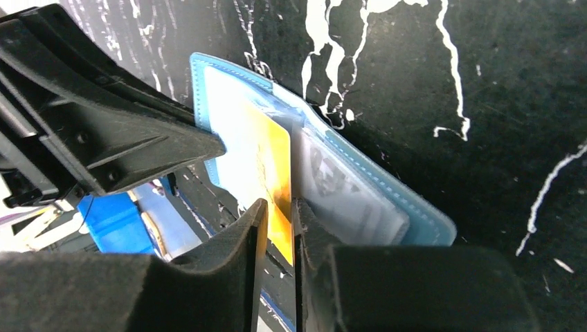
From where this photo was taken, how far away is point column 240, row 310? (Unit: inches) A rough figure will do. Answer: 3
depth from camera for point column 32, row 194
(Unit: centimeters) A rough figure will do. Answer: 33
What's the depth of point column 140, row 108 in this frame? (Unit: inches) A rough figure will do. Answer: 7
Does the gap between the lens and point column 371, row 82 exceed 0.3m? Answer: nope
